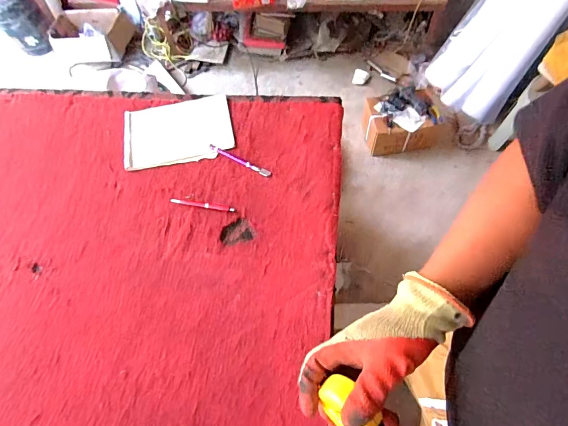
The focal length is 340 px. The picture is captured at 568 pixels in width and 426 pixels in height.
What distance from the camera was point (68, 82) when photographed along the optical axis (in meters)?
2.309

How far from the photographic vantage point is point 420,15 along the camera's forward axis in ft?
6.712

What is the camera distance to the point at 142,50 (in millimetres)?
2340

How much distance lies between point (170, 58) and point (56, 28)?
0.726m

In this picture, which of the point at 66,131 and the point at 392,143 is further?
the point at 392,143

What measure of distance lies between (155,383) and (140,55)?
2.312 metres

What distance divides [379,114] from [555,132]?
1.438 meters

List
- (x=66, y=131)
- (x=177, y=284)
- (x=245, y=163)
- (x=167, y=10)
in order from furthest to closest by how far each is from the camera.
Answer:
(x=167, y=10), (x=66, y=131), (x=245, y=163), (x=177, y=284)

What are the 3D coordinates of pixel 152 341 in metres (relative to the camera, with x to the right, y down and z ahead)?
(-0.238, 0.233, 0.639)

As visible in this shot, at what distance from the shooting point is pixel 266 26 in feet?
6.910

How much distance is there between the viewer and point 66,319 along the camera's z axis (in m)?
0.687

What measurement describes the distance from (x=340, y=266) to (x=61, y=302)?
3.514 feet

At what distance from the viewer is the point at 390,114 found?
5.521 feet

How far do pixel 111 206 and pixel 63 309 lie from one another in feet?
0.744

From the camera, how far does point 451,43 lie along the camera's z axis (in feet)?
5.918

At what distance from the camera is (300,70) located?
2.163 m

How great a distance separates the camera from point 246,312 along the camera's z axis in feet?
2.122

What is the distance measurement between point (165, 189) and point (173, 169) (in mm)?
56

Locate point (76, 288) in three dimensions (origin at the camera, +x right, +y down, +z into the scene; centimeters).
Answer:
(-41.2, 15.2, 71.2)

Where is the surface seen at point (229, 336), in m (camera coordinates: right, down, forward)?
(-0.096, 0.223, 0.626)

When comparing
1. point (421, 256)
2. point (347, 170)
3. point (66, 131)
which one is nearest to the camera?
point (66, 131)

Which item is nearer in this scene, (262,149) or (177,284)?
(177,284)

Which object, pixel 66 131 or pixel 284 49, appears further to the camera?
pixel 284 49
